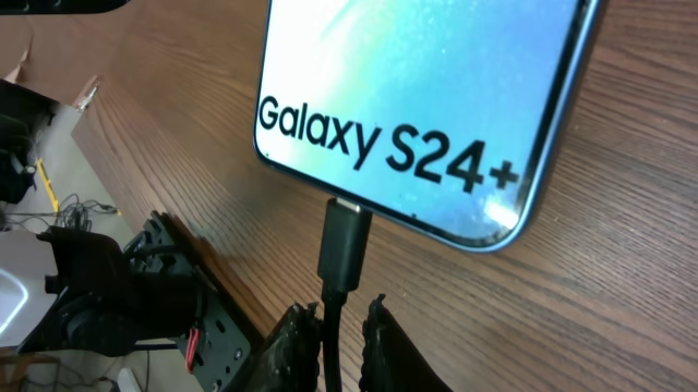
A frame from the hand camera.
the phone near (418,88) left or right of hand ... right
